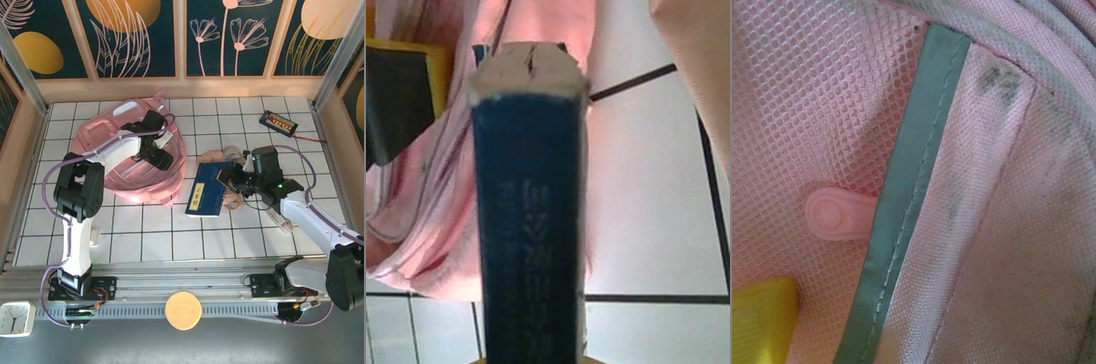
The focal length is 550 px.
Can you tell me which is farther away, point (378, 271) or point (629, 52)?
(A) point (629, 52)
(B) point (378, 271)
(B) point (378, 271)
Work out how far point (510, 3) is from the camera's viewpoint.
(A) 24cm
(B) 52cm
(A) 24cm
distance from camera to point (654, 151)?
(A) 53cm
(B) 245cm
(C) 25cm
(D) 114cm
(C) 25cm
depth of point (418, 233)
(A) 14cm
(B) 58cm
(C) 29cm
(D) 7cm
(C) 29cm
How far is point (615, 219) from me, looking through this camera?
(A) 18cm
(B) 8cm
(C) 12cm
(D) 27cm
(D) 27cm
